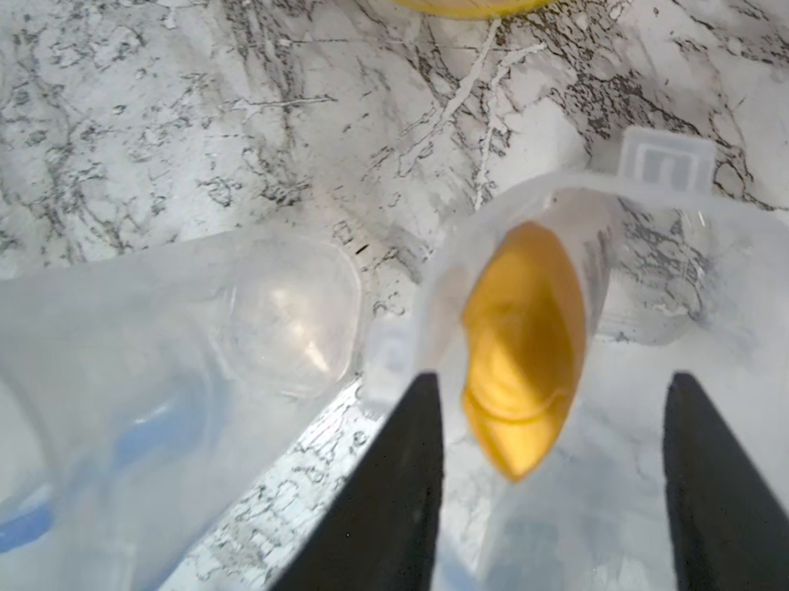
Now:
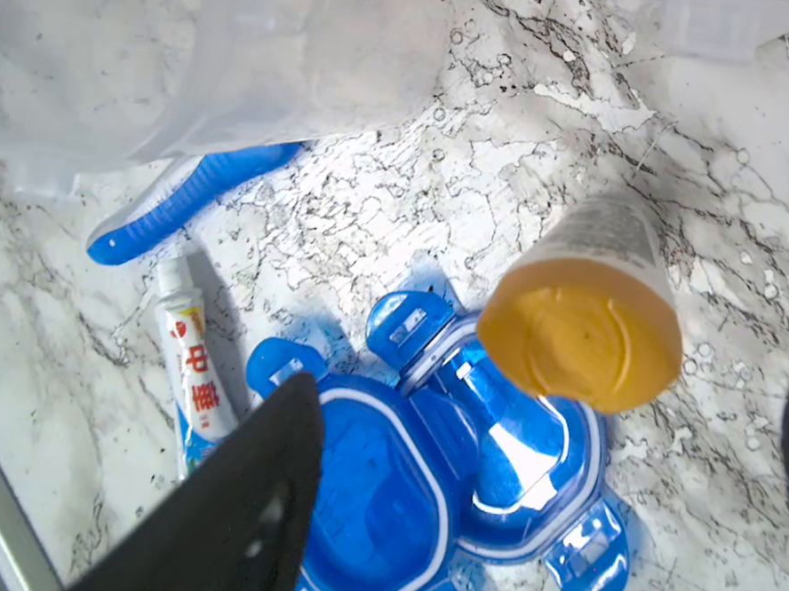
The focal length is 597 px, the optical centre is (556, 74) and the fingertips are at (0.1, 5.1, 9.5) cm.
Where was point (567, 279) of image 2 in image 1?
out of view
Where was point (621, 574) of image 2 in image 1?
out of view
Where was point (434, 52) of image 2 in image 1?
[356, 326]
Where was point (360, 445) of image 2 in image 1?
out of view
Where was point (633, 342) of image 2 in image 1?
out of view
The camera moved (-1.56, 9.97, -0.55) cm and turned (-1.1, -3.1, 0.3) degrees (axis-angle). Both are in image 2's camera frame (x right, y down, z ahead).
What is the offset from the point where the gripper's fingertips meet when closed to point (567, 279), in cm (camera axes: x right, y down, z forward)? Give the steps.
Same point in image 1: out of view, so can't triangulate
Depth by eye ~ 12.0 cm
Right of the camera ~ 0.2 cm
Down from the camera ~ 3.9 cm
From the fingertips = (right, down, depth) - fingertips = (0.2, 3.9, 12.0) - (0.1, 5.1, 9.5) = (0.1, -1.2, 2.5) cm
Between the fingers? no
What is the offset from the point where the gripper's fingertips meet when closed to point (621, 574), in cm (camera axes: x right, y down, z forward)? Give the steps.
Same point in image 1: out of view, so can't triangulate
Depth by eye ~ 21.8 cm
Right of the camera ~ 2.4 cm
Down from the camera ~ 17.1 cm
From the fingertips = (right, down, depth) - fingertips = (2.4, 17.1, 21.8) - (0.1, 5.1, 9.5) = (2.3, 12.0, 12.3) cm
Between the fingers? no
